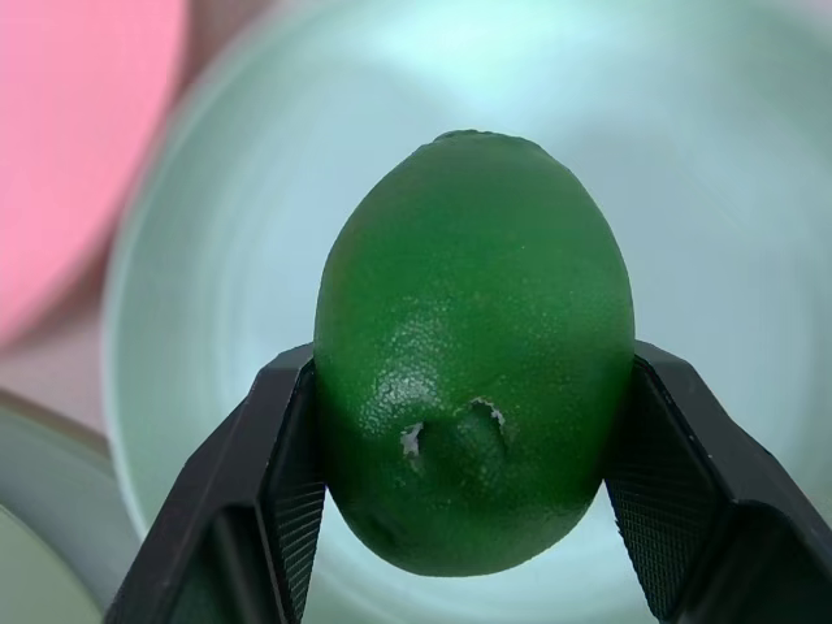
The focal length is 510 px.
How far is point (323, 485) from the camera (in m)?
0.08
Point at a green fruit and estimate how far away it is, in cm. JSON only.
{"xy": [475, 341], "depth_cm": 6.7}
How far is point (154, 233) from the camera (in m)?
0.14
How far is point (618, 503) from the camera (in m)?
0.09
